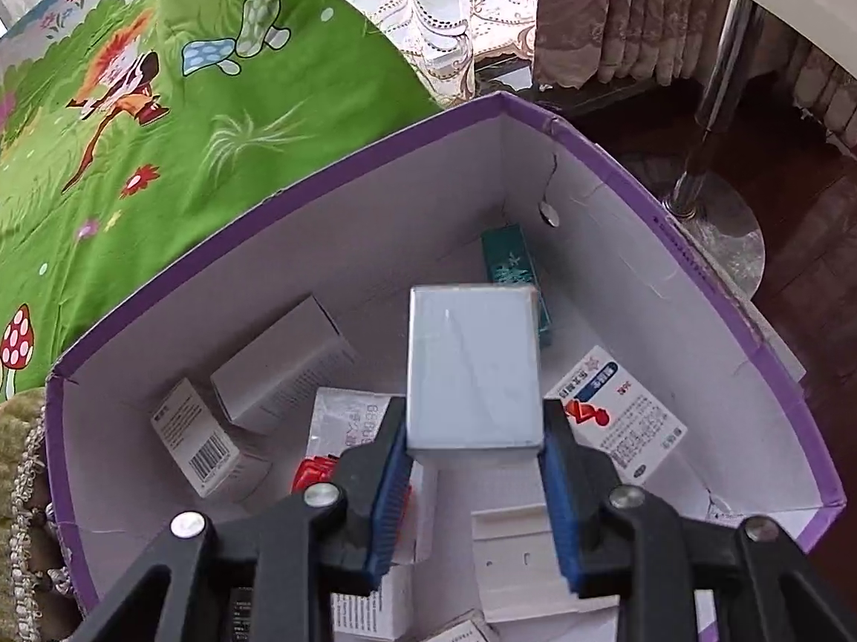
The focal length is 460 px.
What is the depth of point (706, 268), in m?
0.160
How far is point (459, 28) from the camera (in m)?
0.697
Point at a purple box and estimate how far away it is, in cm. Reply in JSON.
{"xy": [754, 349], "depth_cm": 14.8}
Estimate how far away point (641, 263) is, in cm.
20.1
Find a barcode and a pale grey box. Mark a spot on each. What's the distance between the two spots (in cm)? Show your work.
Barcode: pixel (208, 445), depth ≈ 21.5 cm
Pale grey box: pixel (473, 367), depth ≈ 10.9 cm
Gap across the image ≈ 16.7 cm
Depth gap = 21.5 - 10.9 = 10.6 cm
Total distance = √(gap across the image² + depth gap²) = √(16.7² + 10.6²) = 19.8 cm
